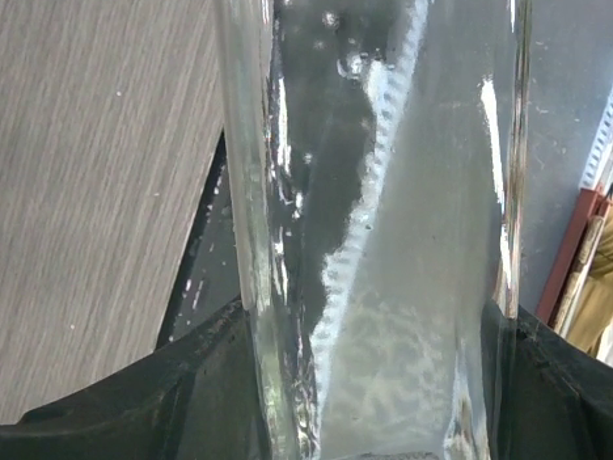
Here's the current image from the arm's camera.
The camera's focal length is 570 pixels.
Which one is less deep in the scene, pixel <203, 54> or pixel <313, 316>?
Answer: pixel <313, 316>
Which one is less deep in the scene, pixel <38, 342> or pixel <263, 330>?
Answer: pixel <263, 330>
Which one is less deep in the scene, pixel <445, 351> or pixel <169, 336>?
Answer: pixel <445, 351>
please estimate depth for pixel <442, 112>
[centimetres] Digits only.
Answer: 9.6
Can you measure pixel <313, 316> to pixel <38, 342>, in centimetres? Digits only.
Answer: 22.7
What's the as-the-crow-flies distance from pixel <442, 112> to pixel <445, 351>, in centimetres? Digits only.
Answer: 4.5
